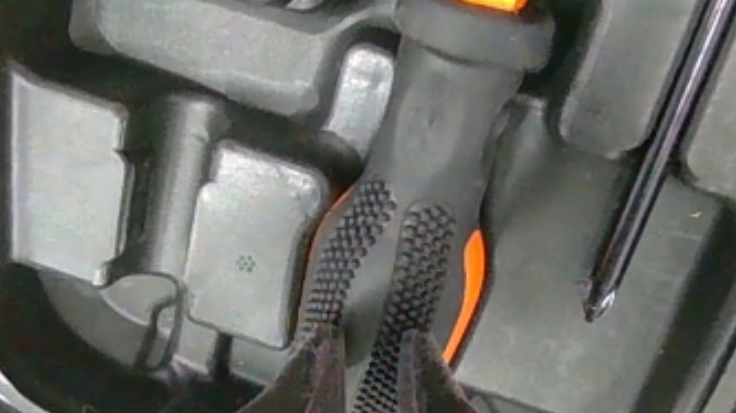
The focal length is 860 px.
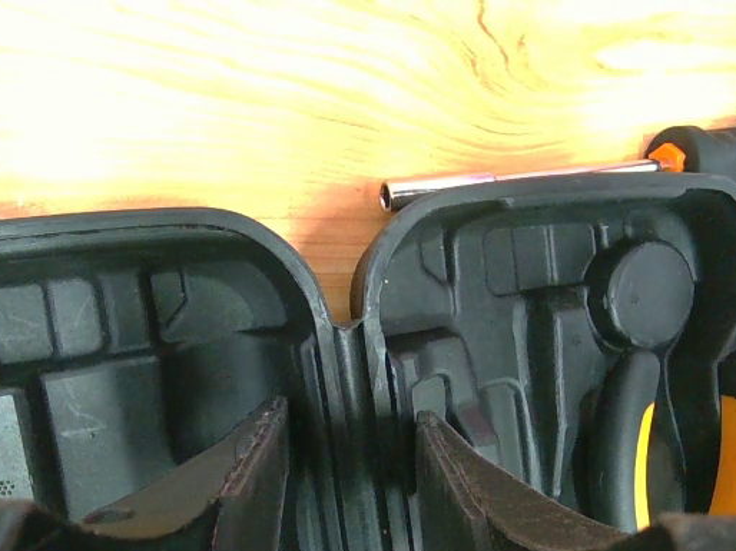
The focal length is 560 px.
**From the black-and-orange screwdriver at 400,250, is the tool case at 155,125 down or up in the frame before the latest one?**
up

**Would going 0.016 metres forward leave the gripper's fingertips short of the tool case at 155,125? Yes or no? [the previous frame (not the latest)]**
Yes.

